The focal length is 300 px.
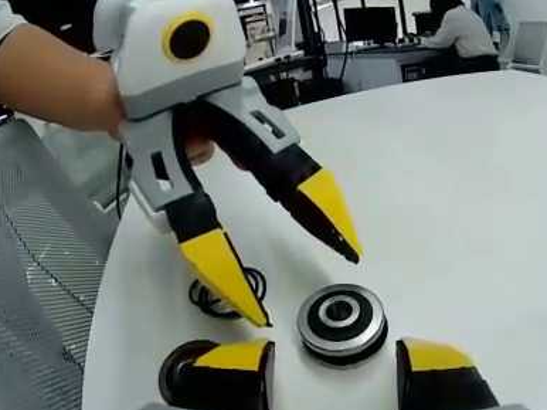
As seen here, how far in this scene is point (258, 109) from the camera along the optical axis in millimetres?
175

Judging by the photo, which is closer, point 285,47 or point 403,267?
point 403,267

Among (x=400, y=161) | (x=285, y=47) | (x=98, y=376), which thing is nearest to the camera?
(x=98, y=376)

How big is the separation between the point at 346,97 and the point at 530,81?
1.845 feet

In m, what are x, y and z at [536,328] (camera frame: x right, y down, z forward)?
(0.130, 0.066, 0.099)

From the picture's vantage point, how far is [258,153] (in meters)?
0.166

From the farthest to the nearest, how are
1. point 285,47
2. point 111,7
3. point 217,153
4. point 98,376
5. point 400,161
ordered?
point 285,47, point 217,153, point 400,161, point 98,376, point 111,7

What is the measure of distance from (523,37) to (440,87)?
178.4 centimetres

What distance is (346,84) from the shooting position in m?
2.384

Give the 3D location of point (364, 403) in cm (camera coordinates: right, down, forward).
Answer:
(3.6, 8.9, 10.8)

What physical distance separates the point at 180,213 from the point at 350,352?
10.1 centimetres

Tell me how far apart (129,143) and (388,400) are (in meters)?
0.181

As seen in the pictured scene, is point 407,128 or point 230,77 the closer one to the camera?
point 230,77

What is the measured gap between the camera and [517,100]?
1.388 feet

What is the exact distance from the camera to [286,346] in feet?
0.484

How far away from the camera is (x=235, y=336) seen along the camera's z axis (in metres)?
0.163

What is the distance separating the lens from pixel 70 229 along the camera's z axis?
0.951 ft

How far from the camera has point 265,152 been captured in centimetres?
16.4

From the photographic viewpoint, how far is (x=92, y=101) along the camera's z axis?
0.631 ft

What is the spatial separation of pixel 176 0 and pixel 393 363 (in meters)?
0.206

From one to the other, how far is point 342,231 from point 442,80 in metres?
0.751

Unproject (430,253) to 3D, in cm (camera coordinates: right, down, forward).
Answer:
(10.1, 3.2, 17.5)

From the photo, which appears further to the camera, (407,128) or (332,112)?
(332,112)
